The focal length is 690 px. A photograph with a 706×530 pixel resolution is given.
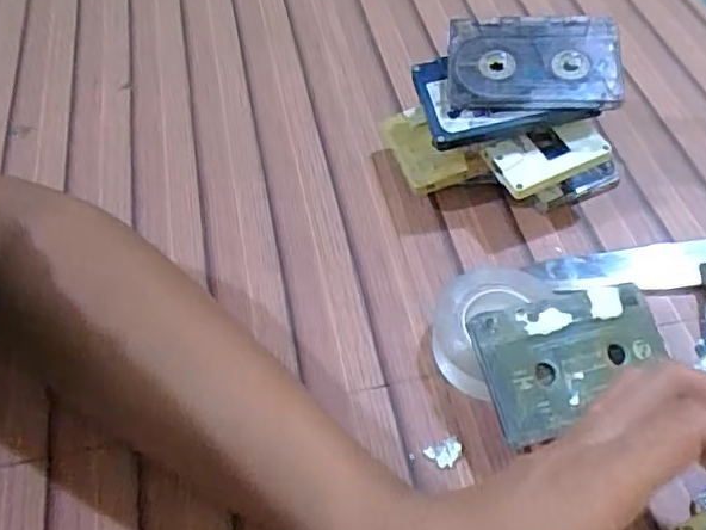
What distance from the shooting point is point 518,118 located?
1.304 ft

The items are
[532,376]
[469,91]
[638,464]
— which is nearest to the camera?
[638,464]

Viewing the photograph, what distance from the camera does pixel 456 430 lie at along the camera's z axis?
1.133 ft

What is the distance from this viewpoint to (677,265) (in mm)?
390

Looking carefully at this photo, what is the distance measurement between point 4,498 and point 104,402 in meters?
0.071

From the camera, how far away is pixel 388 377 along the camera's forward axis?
1.183 feet

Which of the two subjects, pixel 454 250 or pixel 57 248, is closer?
pixel 57 248

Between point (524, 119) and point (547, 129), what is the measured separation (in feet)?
0.053

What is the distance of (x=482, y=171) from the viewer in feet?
1.395

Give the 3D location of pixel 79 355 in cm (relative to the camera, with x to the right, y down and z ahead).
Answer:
(-12.6, 4.1, 32.0)

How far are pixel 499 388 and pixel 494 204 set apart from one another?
14.4 cm

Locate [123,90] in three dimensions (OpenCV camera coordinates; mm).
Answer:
(-172, -131, 519)

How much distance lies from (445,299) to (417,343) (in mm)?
28

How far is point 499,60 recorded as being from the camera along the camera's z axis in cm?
40.5

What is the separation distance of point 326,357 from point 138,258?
0.357ft

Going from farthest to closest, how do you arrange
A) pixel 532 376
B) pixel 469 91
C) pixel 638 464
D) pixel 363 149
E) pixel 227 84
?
1. pixel 227 84
2. pixel 363 149
3. pixel 469 91
4. pixel 532 376
5. pixel 638 464

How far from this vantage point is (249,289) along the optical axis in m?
0.400

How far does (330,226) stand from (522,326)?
15.2 centimetres

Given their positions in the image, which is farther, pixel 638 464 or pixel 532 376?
pixel 532 376

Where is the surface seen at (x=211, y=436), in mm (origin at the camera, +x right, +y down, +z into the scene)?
(-59, 72, 290)

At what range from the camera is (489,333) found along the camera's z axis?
12.97 inches

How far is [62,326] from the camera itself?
320 mm

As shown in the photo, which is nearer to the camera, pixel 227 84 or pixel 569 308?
pixel 569 308
